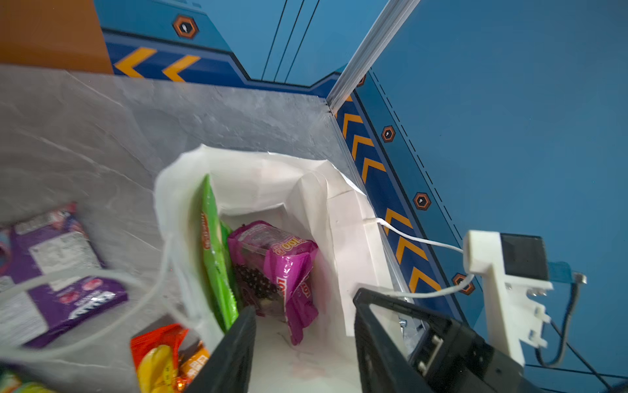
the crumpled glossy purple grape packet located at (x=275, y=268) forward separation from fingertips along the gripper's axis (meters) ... 0.14
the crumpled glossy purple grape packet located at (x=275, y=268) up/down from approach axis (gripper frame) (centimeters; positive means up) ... -11
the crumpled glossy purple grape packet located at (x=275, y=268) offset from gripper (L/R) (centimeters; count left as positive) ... 4
